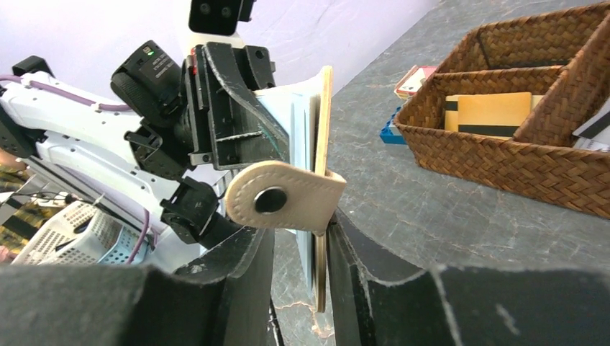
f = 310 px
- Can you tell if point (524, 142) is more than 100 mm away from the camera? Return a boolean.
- true
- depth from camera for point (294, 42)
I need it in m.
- approx. 0.753 m
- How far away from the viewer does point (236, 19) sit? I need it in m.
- approx. 0.265 m
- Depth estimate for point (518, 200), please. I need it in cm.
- approx. 30.5 cm
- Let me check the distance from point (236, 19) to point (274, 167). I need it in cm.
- approx. 22.7 cm
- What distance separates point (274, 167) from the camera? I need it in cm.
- approx. 8.5 cm
